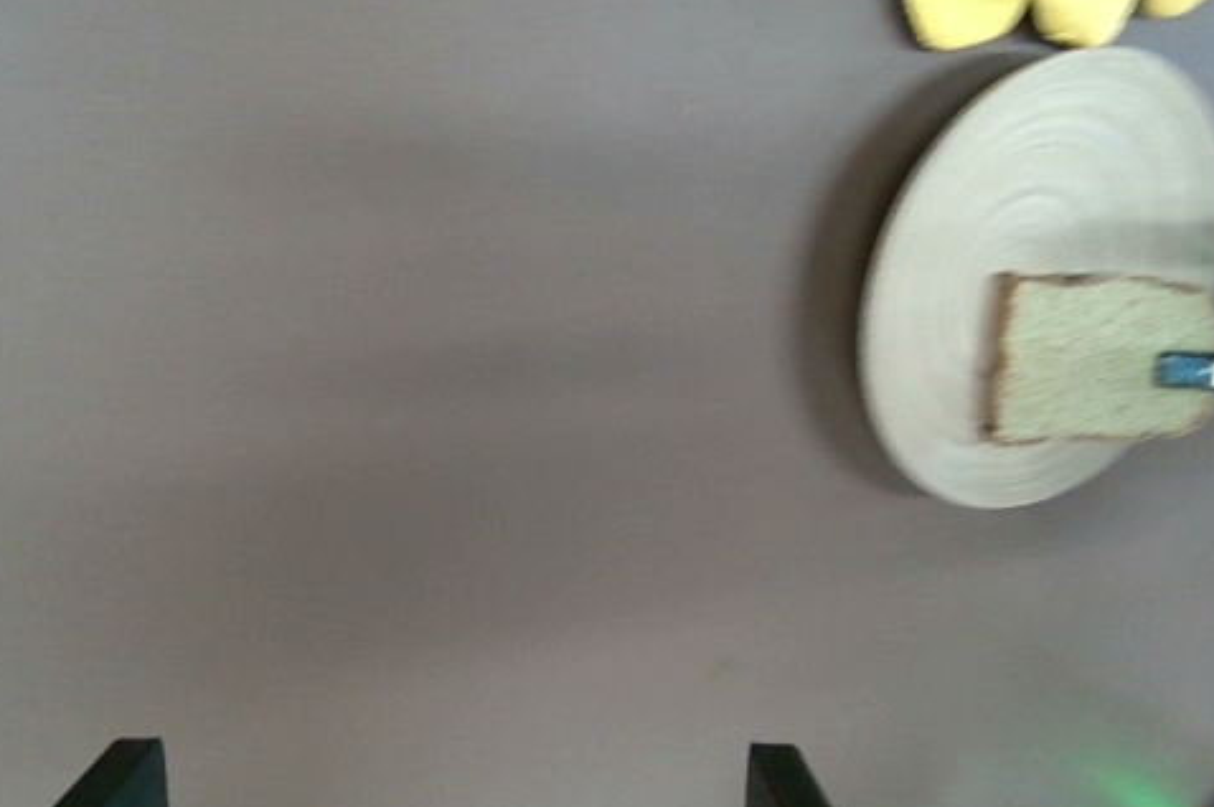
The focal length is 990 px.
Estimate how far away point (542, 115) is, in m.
0.52
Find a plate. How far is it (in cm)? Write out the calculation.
Position in the image: (1088, 166)
Endpoints: (914, 484), (1168, 64)
Size in the image = √((1168 − 914)² + (484 − 64)²) = 491 px
Physical size ≈ 30.2 cm
Distance from the camera = focal length × physical size ÷ size in the image = 990 × 30.2 ÷ 491 = 60.9 cm
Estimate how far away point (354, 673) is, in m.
0.58
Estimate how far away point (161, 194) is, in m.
0.46
